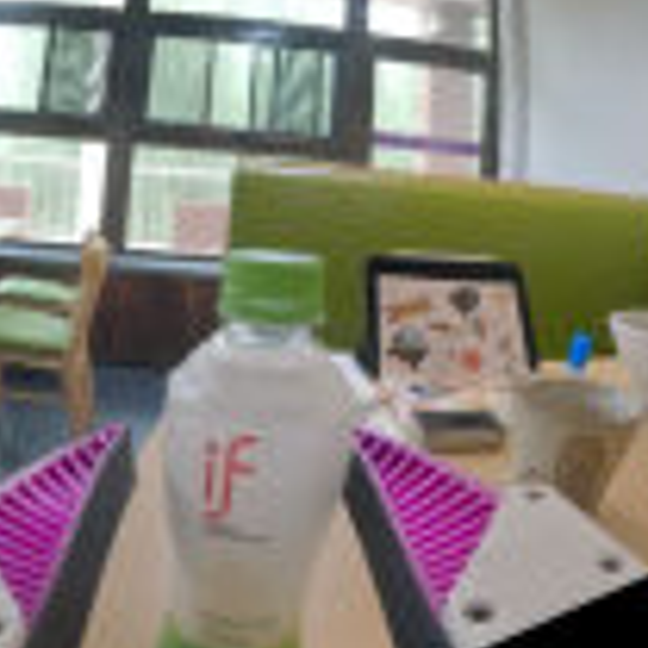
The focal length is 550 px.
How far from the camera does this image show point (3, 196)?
271.7 centimetres

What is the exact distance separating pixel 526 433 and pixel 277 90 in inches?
117.51

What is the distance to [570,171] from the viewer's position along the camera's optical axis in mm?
2547

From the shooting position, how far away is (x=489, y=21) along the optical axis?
122.57 inches

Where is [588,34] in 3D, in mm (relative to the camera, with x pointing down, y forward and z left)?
(-1311, 2181, -1382)

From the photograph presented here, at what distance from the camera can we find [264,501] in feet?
0.494

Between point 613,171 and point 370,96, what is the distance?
1.564 m

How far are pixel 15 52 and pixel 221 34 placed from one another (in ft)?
4.072

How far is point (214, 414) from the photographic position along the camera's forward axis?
147mm

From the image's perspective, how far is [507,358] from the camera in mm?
725

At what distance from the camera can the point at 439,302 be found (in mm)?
748

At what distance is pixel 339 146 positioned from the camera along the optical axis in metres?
3.102

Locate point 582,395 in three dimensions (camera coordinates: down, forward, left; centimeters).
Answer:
(6.7, 40.7, -21.2)

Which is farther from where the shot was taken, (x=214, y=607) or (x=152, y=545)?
(x=152, y=545)

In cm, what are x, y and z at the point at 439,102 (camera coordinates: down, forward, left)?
(-134.4, 318.5, -76.5)

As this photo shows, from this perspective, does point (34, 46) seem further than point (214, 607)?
Yes

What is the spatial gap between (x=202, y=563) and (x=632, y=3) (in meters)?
2.539

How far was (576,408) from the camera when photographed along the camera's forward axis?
0.408 m

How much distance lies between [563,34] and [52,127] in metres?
2.920

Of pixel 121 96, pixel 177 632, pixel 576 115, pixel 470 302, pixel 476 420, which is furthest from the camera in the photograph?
pixel 121 96

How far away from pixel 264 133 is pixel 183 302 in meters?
1.074

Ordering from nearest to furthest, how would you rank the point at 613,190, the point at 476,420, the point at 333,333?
the point at 476,420 < the point at 333,333 < the point at 613,190

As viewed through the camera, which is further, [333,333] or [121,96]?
[121,96]
